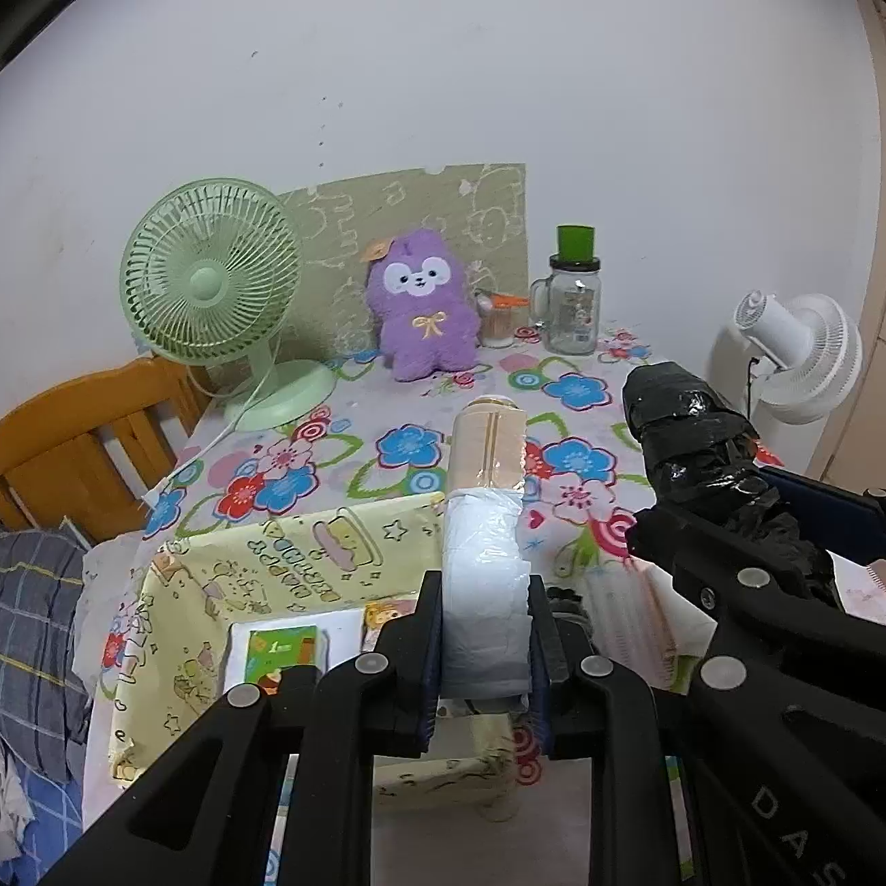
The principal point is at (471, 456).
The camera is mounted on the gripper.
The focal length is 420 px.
**Question:** where is the white roll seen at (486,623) relative to the camera? answer as x, y, z in centimeters, using x right, y down, z forward.
**Answer:** (0.2, 3.5, 9.6)

**Question:** If the camera's axes are x right, y down, z forward, what are the coordinates of the purple plush toy relative to the camera, in centimeters?
**Answer:** (-8.4, -25.0, 51.2)

